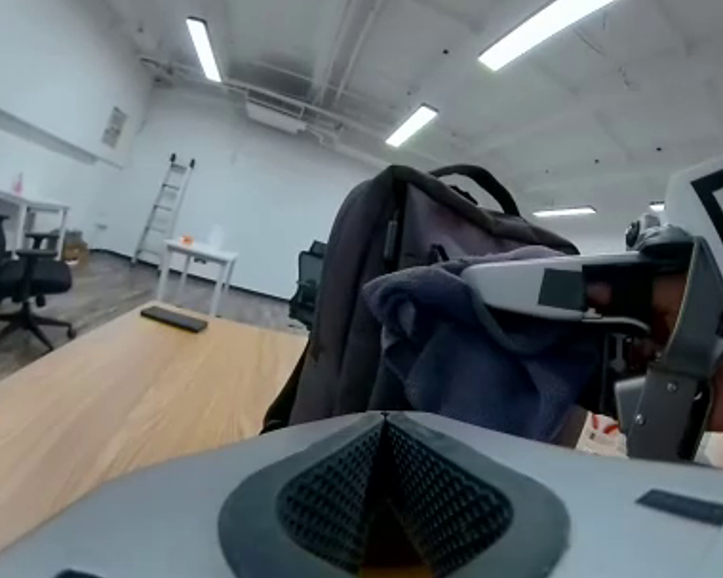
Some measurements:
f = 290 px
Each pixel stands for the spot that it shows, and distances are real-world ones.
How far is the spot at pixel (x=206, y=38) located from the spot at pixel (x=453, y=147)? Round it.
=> about 4.23 meters
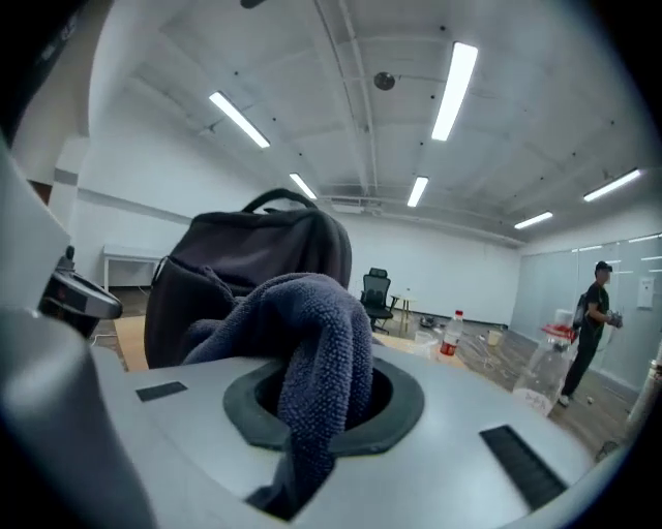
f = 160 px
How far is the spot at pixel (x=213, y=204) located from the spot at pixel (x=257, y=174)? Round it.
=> about 1.54 meters
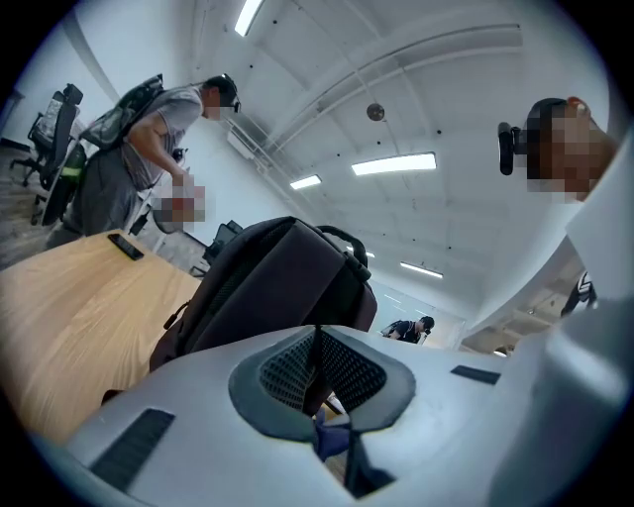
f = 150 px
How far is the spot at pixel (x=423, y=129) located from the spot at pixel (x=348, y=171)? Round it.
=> about 2.03 meters
